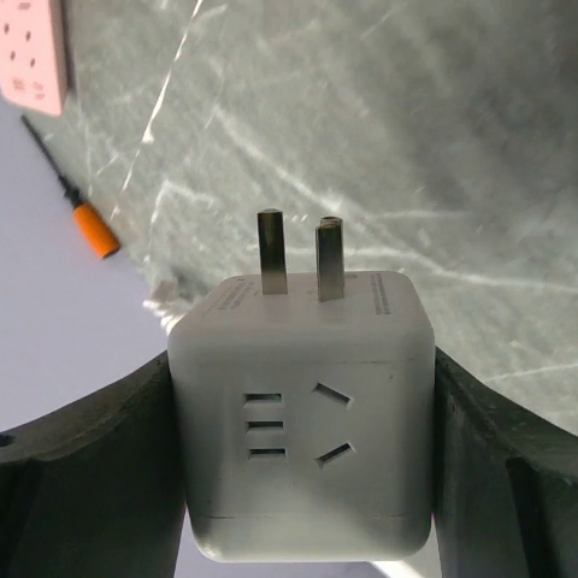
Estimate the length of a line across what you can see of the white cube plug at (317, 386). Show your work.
True span ≈ 5.4 cm
Edges: (174, 386), (434, 386)
Span in the image = 434 − 174 = 260 px
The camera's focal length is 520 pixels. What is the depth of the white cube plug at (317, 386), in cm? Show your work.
Depth = focal length × true span / span in the image = 520 × 5.4 / 260 = 10.8 cm
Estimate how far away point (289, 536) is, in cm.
11.2
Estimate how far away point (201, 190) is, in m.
0.363
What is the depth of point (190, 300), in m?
0.540
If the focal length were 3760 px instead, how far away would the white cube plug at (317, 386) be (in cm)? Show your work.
Depth = focal length × true span / span in the image = 3760 × 5.4 / 260 = 78.1 cm
